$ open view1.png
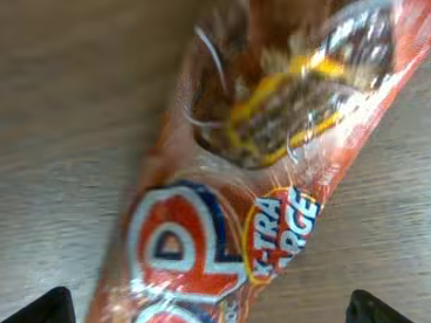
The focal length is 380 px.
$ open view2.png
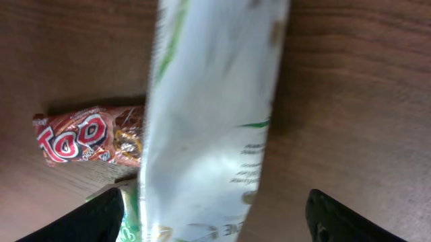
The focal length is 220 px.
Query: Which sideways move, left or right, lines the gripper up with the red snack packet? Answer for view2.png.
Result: Left.
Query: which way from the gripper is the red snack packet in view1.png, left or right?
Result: Right.
